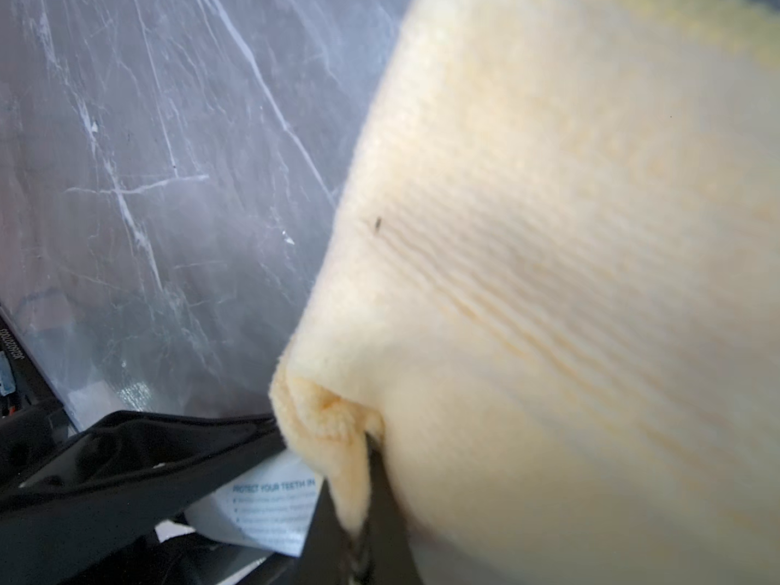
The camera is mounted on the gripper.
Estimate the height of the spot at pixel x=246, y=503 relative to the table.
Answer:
2.7 cm
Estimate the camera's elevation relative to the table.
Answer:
9.1 cm
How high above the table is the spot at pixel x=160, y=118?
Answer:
0.0 cm
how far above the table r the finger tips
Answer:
2.0 cm
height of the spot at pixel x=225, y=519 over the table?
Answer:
2.9 cm
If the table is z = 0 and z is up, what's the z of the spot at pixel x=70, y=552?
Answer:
6.6 cm
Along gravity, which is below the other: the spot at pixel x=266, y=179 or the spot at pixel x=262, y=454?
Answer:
the spot at pixel x=266, y=179
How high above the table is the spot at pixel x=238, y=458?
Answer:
2.8 cm
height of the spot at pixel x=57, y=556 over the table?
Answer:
6.8 cm
